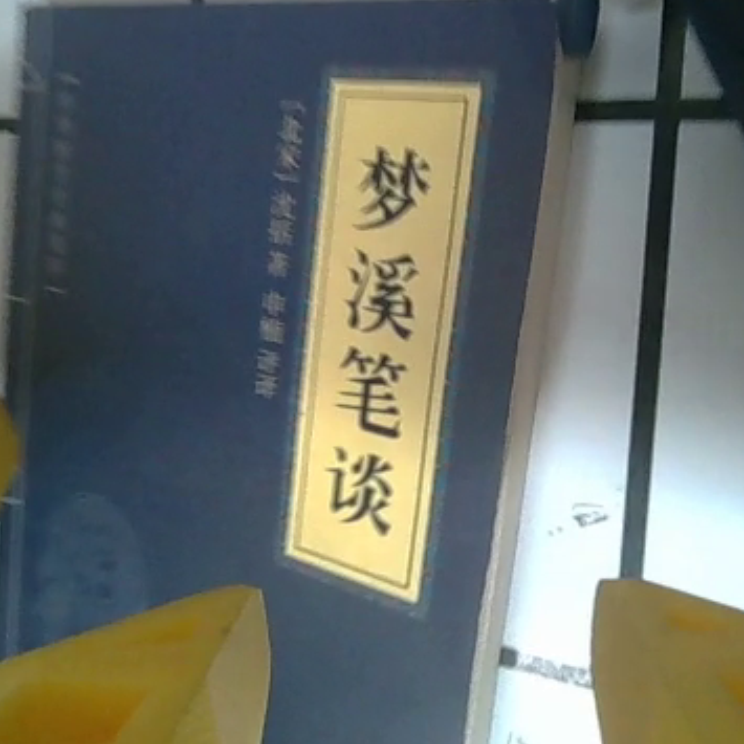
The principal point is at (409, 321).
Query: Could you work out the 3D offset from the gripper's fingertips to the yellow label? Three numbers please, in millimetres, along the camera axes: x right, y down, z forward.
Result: [-4, -63, 55]
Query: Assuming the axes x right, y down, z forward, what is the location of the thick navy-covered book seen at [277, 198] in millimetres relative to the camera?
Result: [-25, -24, 160]
